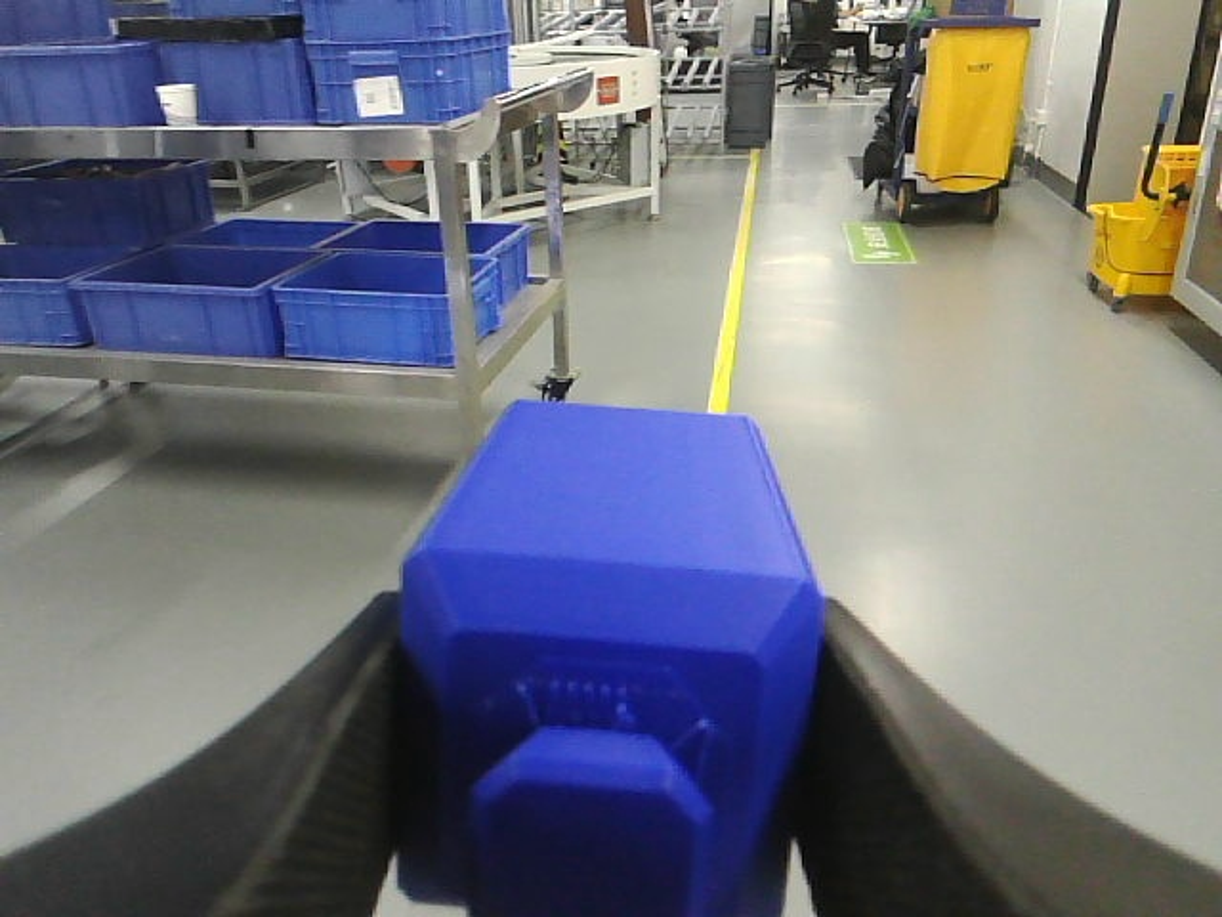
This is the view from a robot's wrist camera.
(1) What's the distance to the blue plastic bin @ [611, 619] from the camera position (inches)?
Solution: 3.7in
